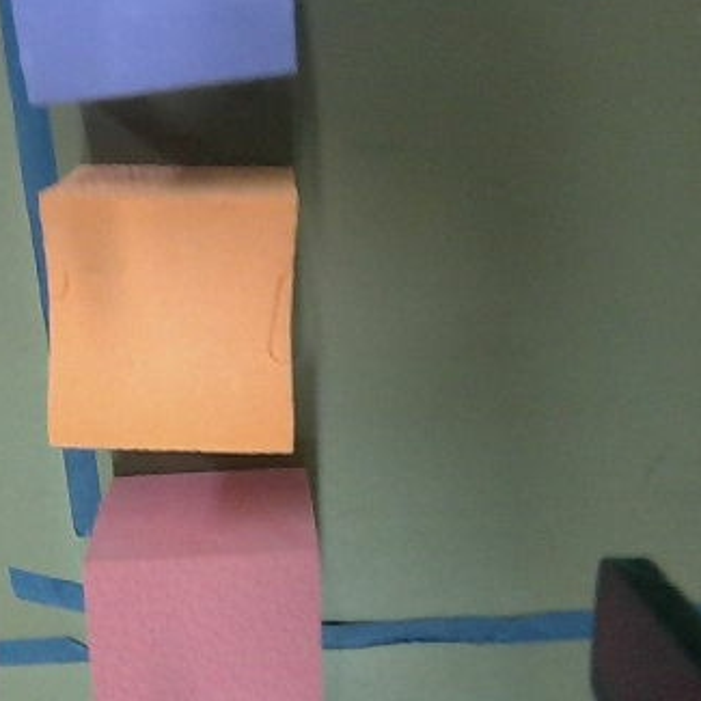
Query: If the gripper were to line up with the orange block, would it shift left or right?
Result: Left
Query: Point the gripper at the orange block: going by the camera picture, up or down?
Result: Up
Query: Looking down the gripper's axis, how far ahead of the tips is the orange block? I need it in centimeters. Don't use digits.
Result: Eight centimetres
